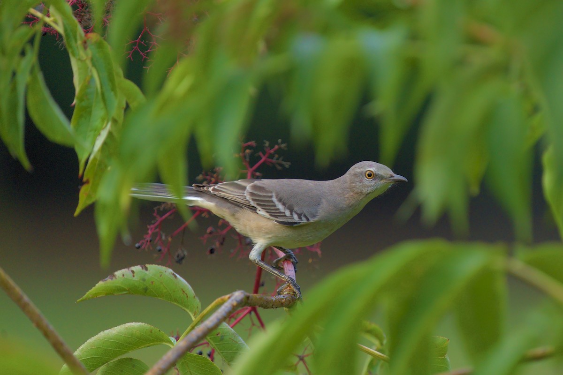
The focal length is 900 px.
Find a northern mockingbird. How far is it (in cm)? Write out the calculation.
Pixel: (284, 206)
Endpoints: (133, 195), (405, 179)
Span in pixels = √((405 − 133)² + (195 − 179)²) = 272 px
Physical span ≈ 22.2 cm
Depth = focal length × physical span ÷ span in pixels = 900 × 22.2 ÷ 272 = 73.5 cm
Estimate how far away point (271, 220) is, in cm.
72.1
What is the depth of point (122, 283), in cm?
50.4
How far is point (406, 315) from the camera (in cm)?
36.6
